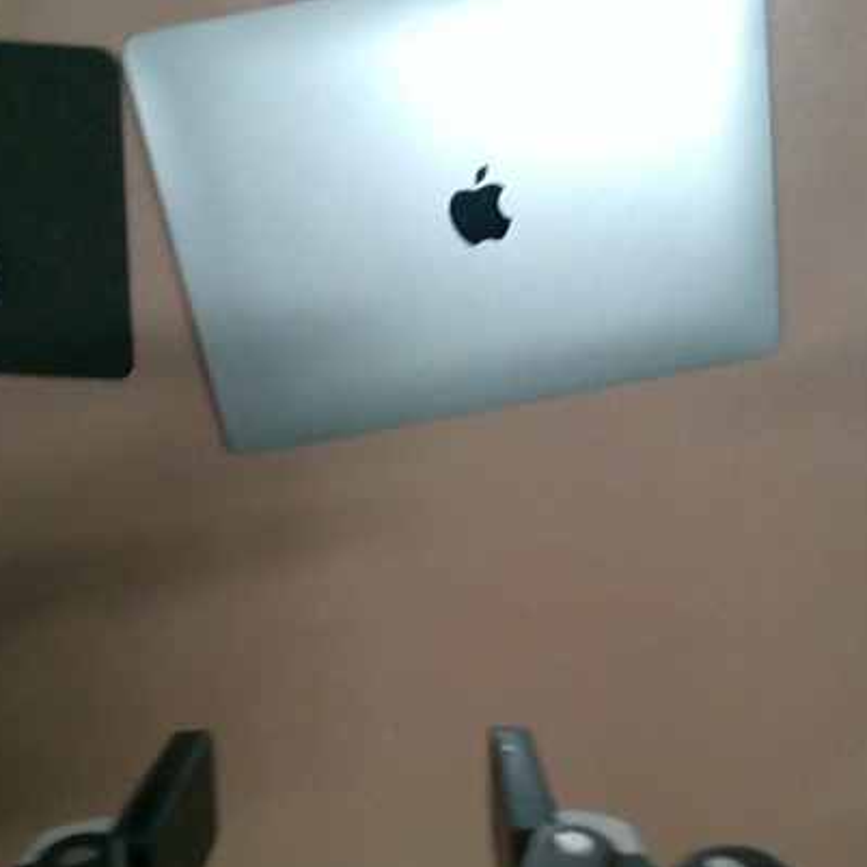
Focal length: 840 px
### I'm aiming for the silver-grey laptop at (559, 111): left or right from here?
right

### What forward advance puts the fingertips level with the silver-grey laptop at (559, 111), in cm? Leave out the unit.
26.3

